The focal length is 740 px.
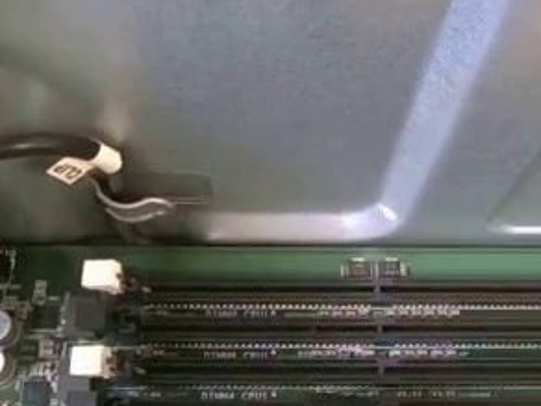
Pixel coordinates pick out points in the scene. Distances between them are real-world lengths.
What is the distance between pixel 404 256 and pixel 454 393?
3.7cm

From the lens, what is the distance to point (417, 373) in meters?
0.181

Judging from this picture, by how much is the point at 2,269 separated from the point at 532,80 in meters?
0.137

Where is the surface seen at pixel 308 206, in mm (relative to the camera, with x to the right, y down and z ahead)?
(10, 1, 184)

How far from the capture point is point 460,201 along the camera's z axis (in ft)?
0.558

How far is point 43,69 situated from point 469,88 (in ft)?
0.241

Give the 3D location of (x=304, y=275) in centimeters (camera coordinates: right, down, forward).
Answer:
(0.9, 1.9, 19.0)

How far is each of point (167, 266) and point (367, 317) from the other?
0.053 meters

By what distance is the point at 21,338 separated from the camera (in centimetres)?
18.4

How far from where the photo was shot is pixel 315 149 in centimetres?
15.5

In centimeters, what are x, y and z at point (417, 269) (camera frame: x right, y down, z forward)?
(3.8, 1.7, 19.1)

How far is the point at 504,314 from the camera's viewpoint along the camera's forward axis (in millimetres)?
186

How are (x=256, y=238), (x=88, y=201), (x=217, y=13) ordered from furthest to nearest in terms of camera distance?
(x=256, y=238) → (x=88, y=201) → (x=217, y=13)

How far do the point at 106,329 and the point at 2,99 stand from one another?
6.2 cm

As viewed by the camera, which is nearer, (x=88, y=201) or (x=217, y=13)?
(x=217, y=13)

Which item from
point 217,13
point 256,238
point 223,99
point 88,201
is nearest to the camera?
point 217,13

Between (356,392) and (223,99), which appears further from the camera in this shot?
(356,392)

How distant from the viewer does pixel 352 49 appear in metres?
0.121

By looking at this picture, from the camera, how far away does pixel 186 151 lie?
0.510ft

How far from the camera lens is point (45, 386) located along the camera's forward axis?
0.179 m

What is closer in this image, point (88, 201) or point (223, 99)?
point (223, 99)

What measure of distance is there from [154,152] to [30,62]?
0.038 metres

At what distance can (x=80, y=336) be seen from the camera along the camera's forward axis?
0.566ft
